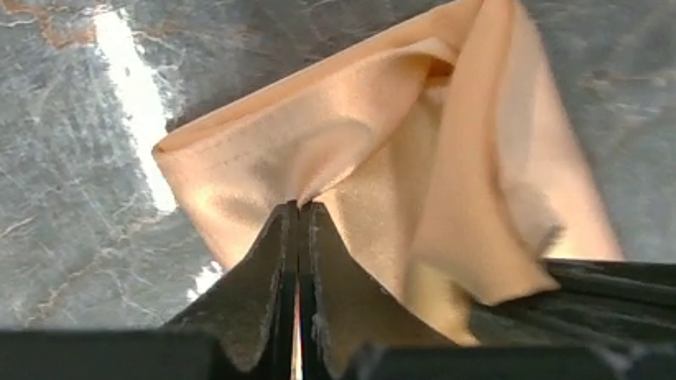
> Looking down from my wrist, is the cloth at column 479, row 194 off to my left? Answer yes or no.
no
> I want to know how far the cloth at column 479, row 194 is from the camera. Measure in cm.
approximately 11.1 centimeters
